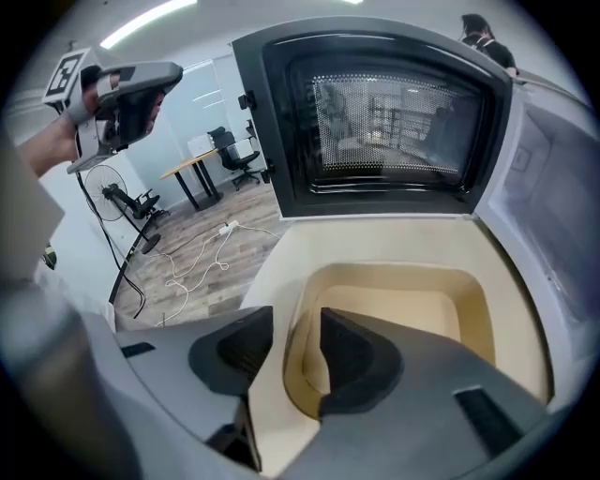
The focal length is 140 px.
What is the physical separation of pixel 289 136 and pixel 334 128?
53mm

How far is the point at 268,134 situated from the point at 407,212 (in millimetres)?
223

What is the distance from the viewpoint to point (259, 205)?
1.838 m

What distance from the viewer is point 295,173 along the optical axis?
0.172 metres

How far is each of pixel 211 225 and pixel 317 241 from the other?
197.2 cm

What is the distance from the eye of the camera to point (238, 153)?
2.076 m

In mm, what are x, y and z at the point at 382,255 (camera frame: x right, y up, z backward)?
(118, -24, -185)

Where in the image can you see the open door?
[384, 112]

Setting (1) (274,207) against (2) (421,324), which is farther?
(1) (274,207)

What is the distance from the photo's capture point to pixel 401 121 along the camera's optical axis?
0.372 feet

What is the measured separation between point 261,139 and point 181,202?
11.922 feet

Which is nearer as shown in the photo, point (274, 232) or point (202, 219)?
point (274, 232)

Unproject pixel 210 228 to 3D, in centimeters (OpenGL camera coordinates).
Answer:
(-119.0, 13.9, -171.5)

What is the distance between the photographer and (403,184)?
16.8 centimetres

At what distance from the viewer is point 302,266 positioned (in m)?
0.198

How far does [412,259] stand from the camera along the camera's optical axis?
0.561 feet

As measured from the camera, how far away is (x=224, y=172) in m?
2.538

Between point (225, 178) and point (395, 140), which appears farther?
point (225, 178)
